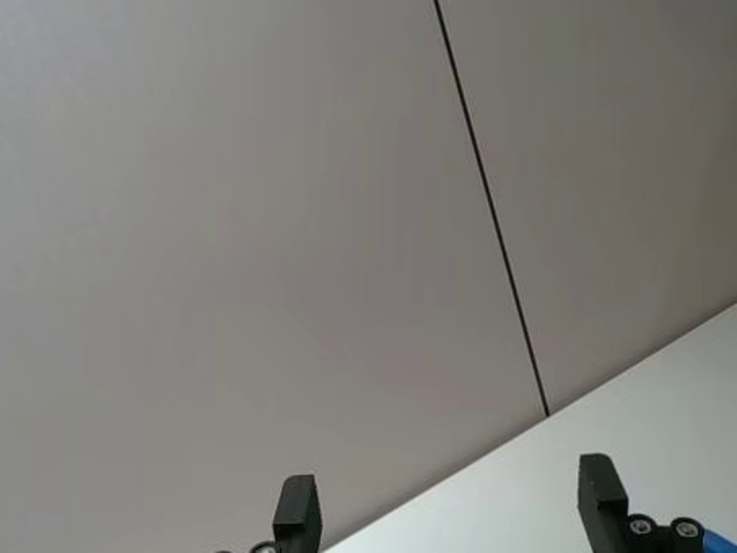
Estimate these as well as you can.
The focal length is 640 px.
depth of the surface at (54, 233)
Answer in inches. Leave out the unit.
16.2

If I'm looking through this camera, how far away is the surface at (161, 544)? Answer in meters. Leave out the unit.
0.460

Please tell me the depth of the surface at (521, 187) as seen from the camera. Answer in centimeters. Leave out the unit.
54.7

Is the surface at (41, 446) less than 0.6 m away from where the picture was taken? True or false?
true

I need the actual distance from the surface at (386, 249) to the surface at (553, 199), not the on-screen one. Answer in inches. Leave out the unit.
6.7

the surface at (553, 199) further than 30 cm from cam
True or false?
true

